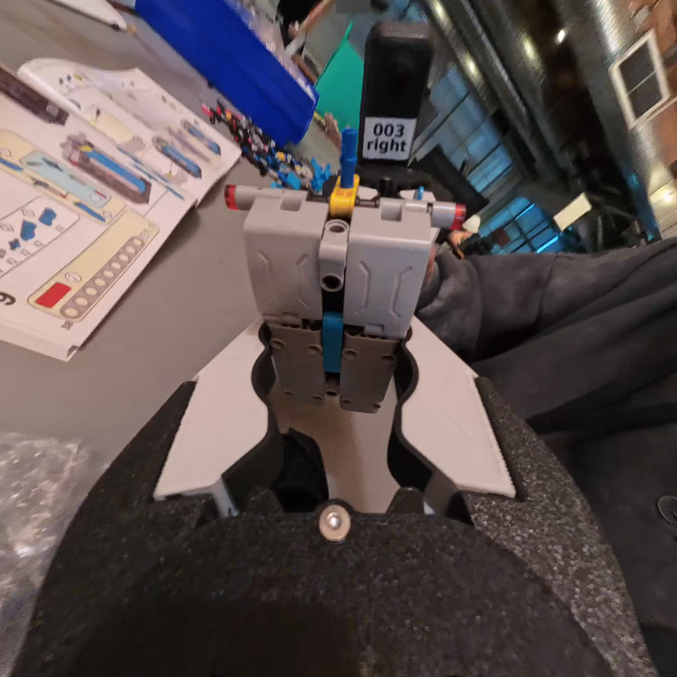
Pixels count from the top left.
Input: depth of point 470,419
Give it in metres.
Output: 0.077
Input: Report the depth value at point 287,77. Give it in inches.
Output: 18.4
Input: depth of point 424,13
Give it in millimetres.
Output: 4605
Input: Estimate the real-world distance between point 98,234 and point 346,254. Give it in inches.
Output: 6.6
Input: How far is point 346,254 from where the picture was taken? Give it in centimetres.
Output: 8.4
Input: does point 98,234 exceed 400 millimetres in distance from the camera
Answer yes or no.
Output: no
